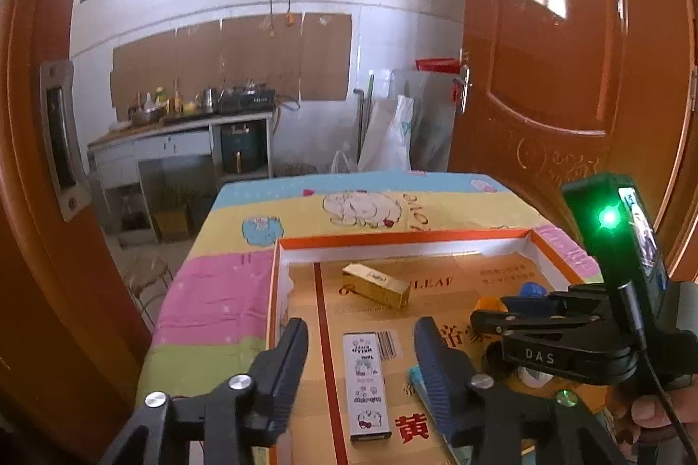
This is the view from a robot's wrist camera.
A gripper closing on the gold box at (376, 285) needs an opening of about 0.026 metres.
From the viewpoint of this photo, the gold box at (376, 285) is 0.247 metres away.
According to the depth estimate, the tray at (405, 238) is 0.299 metres from the camera.
